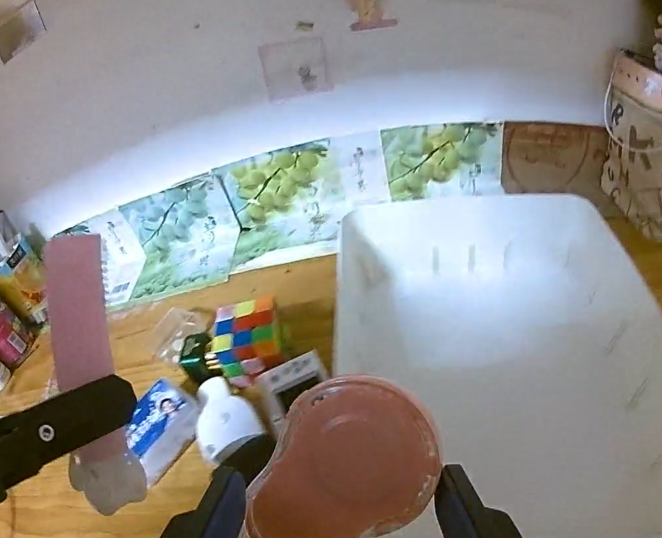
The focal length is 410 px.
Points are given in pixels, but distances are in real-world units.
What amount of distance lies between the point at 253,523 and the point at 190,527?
4.0 centimetres

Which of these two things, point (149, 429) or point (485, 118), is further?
point (485, 118)

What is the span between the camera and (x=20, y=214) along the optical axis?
50.4 centimetres

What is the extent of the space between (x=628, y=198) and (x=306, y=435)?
0.536 meters

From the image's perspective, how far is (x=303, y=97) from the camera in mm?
452

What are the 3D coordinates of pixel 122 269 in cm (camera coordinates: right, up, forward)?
(-32.0, 1.4, 57.4)

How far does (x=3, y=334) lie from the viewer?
1.495ft

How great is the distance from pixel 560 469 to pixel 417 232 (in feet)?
0.817

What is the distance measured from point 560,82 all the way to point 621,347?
13.31 inches

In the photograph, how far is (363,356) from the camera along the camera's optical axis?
31.5 cm

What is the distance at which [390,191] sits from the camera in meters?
0.537

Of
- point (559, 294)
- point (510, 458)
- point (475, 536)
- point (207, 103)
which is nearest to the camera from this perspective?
point (475, 536)

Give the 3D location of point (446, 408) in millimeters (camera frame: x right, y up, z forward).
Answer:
(91, -107, 296)

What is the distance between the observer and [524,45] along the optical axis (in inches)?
15.60

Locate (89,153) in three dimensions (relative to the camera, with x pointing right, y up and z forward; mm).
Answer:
(-318, 175, 467)

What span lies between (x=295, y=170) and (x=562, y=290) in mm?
343

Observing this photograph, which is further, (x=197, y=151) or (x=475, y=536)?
(x=197, y=151)

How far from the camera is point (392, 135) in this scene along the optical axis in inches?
19.00

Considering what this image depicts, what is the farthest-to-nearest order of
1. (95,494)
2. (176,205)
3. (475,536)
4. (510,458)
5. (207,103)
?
1. (176,205)
2. (207,103)
3. (510,458)
4. (95,494)
5. (475,536)

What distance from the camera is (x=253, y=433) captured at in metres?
0.294

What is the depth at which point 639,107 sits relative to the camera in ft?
1.153

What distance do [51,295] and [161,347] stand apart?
12.74 inches

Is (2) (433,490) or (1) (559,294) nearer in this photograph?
(2) (433,490)
